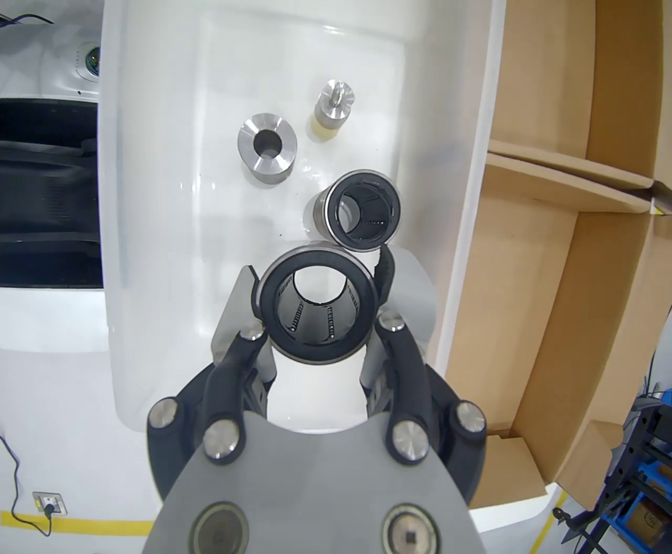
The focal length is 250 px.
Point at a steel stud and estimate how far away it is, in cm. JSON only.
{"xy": [334, 108], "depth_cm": 16.4}
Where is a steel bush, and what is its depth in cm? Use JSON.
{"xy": [267, 147], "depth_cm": 16.4}
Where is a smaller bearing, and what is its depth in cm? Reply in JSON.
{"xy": [363, 215], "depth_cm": 20.1}
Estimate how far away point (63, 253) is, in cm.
45.3
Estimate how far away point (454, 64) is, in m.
0.150
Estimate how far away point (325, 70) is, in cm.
20.2
